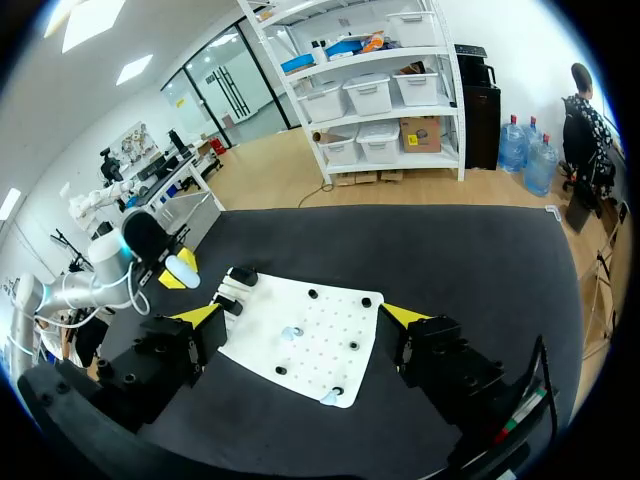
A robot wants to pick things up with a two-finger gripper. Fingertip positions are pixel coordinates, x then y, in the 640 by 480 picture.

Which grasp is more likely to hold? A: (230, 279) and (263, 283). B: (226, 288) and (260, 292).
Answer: A

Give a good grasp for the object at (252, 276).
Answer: [[237, 293], [253, 265]]

